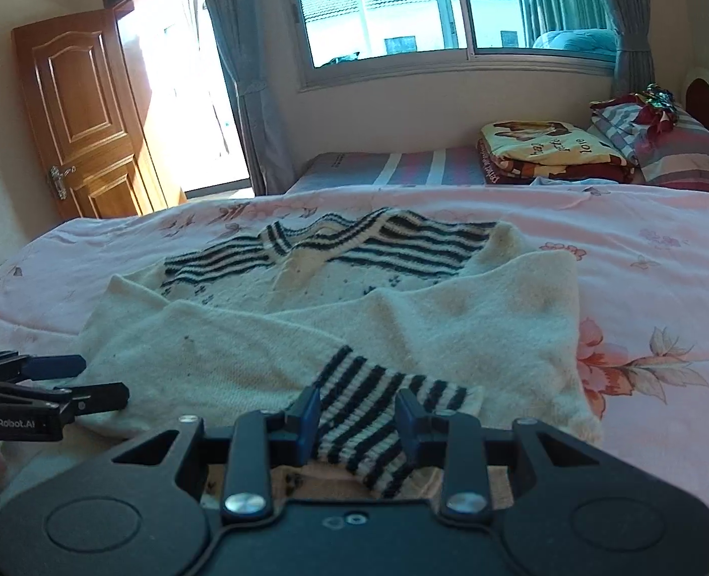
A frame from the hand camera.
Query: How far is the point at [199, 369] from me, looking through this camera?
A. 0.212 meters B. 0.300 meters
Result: A
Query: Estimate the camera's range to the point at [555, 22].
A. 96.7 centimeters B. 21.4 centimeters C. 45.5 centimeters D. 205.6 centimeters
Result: D
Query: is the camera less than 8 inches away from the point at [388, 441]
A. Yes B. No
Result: A
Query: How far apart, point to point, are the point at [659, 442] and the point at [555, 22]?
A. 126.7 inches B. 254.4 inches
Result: A
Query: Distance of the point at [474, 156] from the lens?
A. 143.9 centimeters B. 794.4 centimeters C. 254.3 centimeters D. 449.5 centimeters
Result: A
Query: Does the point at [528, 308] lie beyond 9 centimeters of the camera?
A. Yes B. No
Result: A
